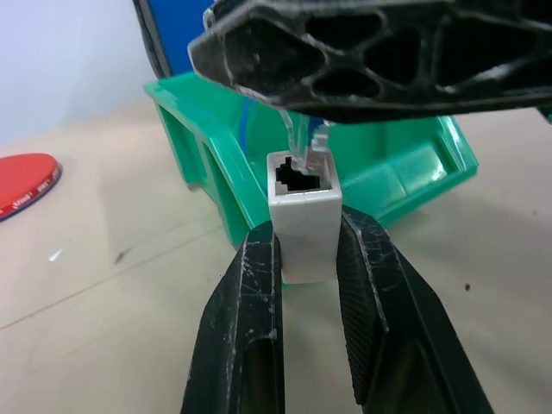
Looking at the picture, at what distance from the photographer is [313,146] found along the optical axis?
80 millimetres

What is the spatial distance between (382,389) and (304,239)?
0.038m

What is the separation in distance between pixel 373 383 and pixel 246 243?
0.038 meters

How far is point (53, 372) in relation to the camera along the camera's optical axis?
0.481 feet

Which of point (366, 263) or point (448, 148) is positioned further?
point (448, 148)

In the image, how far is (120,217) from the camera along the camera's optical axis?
0.254m

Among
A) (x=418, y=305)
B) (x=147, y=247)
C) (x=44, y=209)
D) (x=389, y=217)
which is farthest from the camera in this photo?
(x=44, y=209)

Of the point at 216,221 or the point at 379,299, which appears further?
the point at 216,221

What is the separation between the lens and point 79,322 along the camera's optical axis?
17.0 centimetres

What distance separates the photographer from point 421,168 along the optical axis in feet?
0.558

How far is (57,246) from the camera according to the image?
0.236m

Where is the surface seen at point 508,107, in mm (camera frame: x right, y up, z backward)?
(43, 19, -63)

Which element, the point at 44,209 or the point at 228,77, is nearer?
the point at 228,77

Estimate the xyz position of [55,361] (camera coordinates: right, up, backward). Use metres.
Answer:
(-0.099, -0.069, -0.151)

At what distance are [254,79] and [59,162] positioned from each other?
0.415 m

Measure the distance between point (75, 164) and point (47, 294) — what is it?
23.4 centimetres

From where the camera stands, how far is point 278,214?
0.272 ft

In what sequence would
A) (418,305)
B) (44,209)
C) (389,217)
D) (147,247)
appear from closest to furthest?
(418,305)
(389,217)
(147,247)
(44,209)

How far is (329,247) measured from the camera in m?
0.089

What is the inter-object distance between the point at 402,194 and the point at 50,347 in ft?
0.602

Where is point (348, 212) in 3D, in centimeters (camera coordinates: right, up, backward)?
(1.8, -0.1, -8.7)

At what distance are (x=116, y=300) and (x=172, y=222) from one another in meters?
0.069

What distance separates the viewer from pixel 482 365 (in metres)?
0.114
